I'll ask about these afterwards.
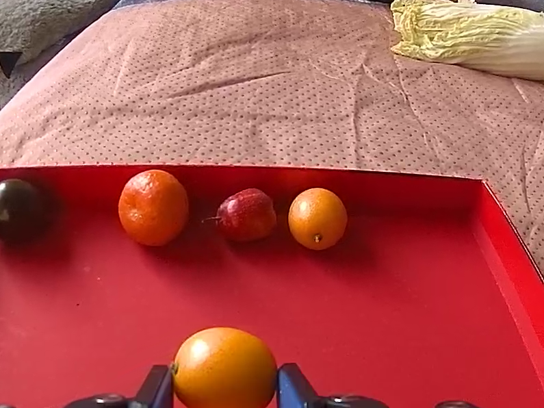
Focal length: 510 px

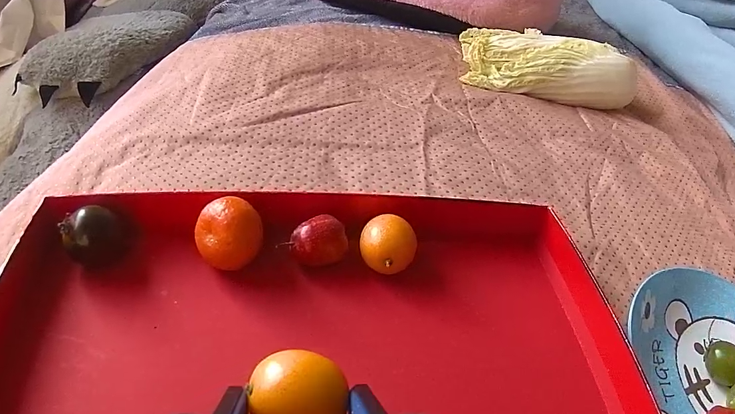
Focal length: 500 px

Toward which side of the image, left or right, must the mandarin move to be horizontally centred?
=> right
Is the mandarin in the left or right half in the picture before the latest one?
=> left
